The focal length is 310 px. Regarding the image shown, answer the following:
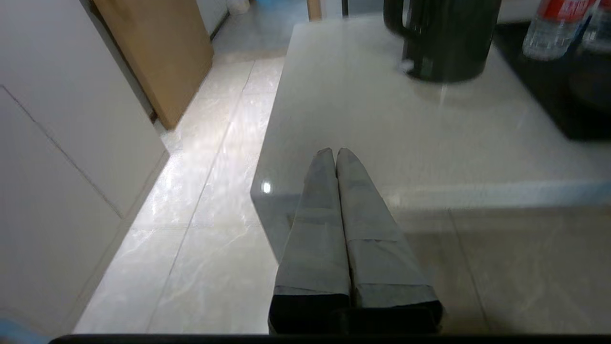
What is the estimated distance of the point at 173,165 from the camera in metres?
1.900

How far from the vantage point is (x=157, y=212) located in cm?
166.4

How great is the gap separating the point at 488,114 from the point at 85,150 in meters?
1.565

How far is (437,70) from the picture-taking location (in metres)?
0.517

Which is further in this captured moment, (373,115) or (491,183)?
(373,115)

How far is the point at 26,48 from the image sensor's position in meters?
1.155

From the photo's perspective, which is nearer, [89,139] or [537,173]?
[537,173]

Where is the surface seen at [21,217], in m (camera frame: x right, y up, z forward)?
(-1.016, -0.147, 1.095)

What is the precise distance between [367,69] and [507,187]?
1.078ft

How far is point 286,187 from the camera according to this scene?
0.422m

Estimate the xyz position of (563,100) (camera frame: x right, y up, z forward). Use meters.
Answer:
(0.372, 0.110, 0.438)

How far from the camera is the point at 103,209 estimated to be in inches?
57.33

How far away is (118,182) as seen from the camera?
61.43 inches

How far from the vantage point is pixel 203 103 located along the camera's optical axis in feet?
7.654

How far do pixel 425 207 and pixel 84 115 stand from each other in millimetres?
1554

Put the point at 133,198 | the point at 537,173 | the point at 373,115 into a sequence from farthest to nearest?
the point at 133,198 → the point at 373,115 → the point at 537,173

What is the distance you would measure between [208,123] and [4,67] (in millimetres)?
1124

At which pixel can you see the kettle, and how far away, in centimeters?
[444,38], 47.9 centimeters
